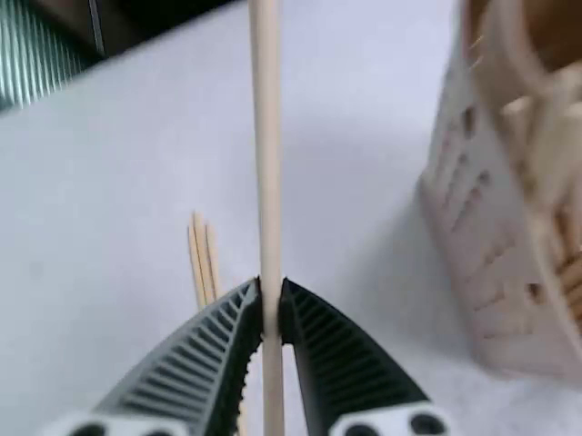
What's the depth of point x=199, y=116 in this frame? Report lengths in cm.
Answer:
34.9 cm
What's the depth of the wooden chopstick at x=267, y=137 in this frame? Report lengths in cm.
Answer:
11.3 cm
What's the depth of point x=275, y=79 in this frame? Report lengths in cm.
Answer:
10.9 cm
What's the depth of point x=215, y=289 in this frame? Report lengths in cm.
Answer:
31.0 cm
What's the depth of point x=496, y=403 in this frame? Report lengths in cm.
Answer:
25.2 cm
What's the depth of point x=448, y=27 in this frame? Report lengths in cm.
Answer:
31.6 cm
